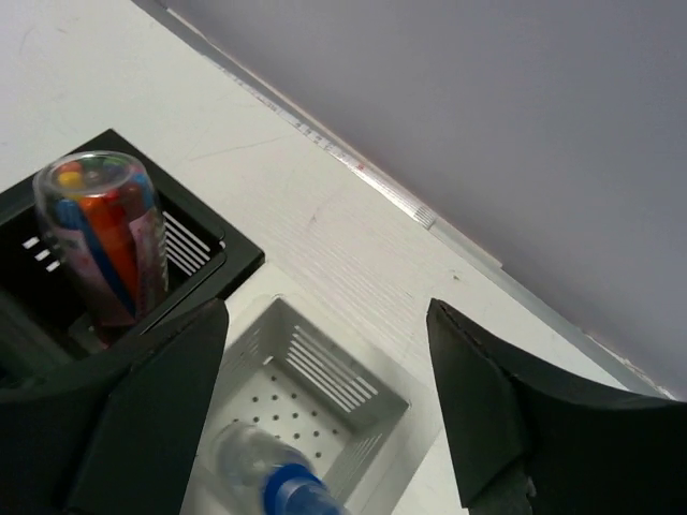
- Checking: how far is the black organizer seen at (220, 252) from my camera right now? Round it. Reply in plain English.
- Estimated at 19cm.
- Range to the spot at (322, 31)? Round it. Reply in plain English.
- Looks like 36cm.
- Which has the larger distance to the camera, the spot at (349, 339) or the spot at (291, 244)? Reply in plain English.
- The spot at (291, 244) is the farther one.
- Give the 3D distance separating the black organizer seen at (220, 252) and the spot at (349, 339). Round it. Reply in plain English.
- Approximately 7cm.
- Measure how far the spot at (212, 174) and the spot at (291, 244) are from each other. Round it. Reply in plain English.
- The distance is about 10cm.
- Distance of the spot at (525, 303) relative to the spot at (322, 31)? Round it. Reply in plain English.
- It comes to 30cm.
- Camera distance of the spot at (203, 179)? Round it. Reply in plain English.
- 36cm.
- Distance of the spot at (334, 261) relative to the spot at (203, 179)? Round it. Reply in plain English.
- 13cm
